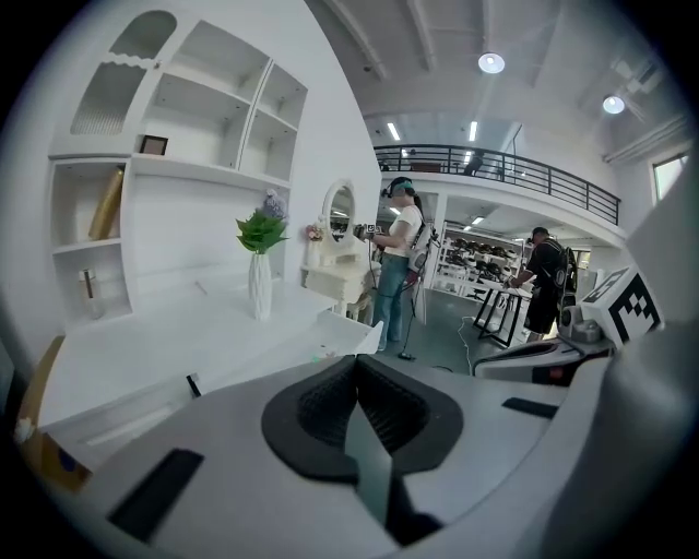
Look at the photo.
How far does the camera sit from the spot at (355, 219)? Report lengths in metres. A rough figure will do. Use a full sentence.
Judging by eye, the spot at (355, 219) is 1.8 meters from the camera.
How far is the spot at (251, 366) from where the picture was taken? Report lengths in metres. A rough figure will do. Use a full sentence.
Measured from the camera, the spot at (251, 366) is 0.4 meters away.
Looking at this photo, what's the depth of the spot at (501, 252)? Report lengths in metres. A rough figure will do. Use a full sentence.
The spot at (501, 252) sits 3.2 meters from the camera.
